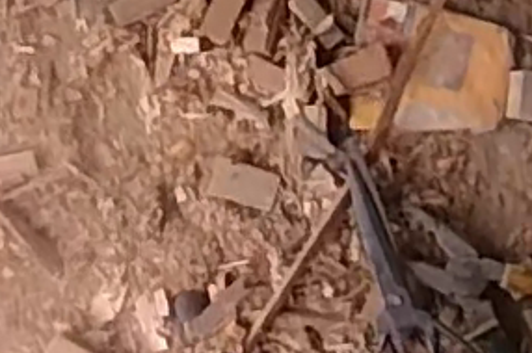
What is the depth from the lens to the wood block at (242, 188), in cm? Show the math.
Opposite edges: (207, 172), (278, 195)
Actual span across the view ≈ 4.5 cm
Span in pixels = √((278 - 207)² + (195 - 172)²) = 75 px
Focal length ≈ 1050 px
Depth = focal length · actual span / span in pixels = 1050 · 4.5 / 75 = 63.0 cm
